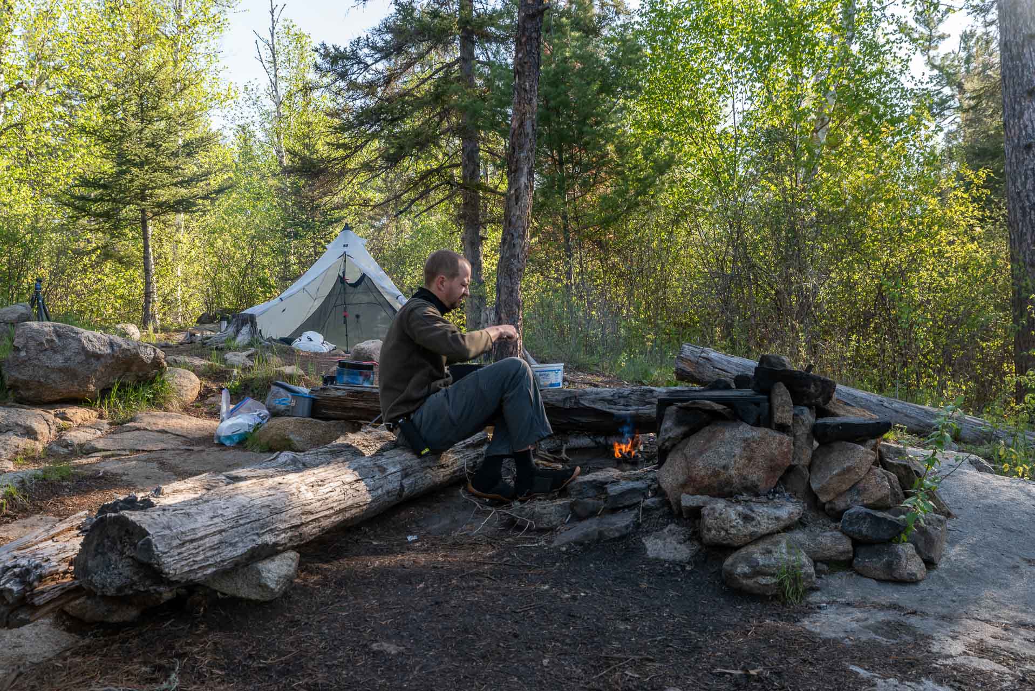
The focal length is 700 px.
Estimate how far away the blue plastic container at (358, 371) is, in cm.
621.9
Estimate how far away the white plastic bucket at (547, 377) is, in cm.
544.5
